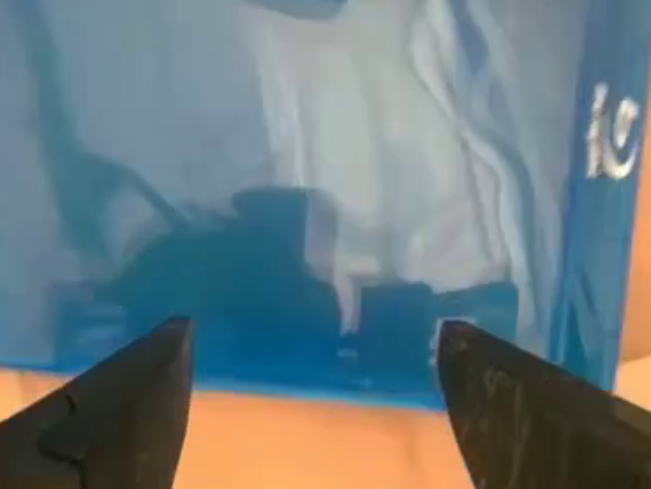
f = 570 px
Operator: How far back from the lens is the spot at (x=387, y=431)? Reply in plain English.
Robot: Its depth is about 14.6 cm.
Operator: Depth to the spot at (x=623, y=45), please. Reply in plain English.
Robot: Maybe 13.9 cm.
Operator: So how far away from us is the spot at (x=489, y=73) in this picture? Reply in plain English.
Robot: The camera is 13.9 cm from the spot at (x=489, y=73).
Operator: What's the length of the vector from the spot at (x=500, y=200) to the spot at (x=560, y=479)? Reply in plain English.
Robot: About 7.8 cm.
Operator: What's the straight distance from the spot at (x=489, y=73) over to the spot at (x=355, y=486)? Reply in plain English.
Robot: Straight line: 10.6 cm.
Operator: Need to know the nearer one: the spot at (x=560, y=479) or the spot at (x=500, y=200). Reply in plain English.
Robot: Going with the spot at (x=560, y=479).
Operator: Report the point-to-point distance between the spot at (x=623, y=45) and the spot at (x=584, y=120). Reply in plain English.
Robot: Looks like 1.9 cm.
Operator: How far away from the viewer does the spot at (x=584, y=120) sit? Reply in plain English.
Robot: 14.0 cm, roughly.
